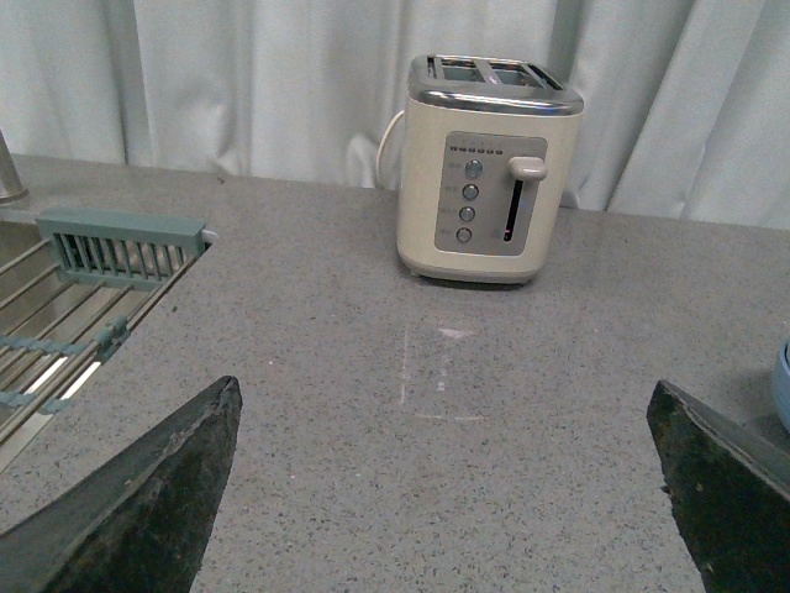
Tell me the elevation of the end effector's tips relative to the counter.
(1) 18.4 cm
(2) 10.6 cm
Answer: 1
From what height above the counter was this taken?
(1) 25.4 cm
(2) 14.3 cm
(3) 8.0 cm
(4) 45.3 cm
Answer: 1
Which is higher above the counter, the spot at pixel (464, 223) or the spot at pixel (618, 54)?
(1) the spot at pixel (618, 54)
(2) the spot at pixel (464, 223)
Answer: 1
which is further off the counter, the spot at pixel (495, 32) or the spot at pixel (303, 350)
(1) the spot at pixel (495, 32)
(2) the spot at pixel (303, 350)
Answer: 1
